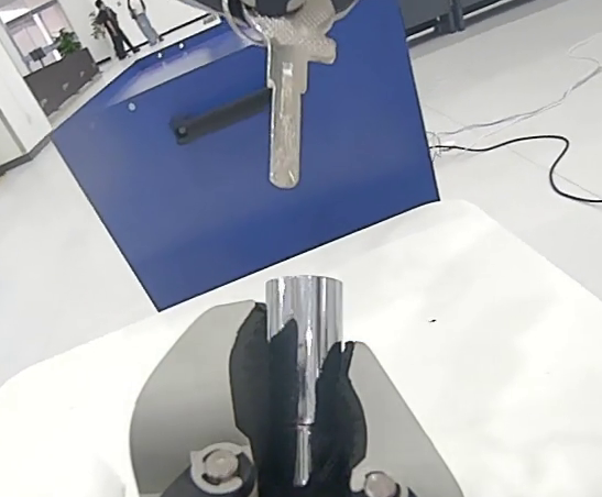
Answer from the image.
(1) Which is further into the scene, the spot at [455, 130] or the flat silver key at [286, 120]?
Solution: spot at [455, 130]
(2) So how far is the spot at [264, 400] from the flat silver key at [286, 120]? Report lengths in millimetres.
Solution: 78
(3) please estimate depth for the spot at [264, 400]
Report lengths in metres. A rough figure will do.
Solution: 0.11
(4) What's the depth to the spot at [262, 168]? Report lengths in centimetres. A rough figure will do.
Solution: 65
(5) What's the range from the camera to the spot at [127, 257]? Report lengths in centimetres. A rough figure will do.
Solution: 68
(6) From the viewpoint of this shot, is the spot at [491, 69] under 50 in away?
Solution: No.
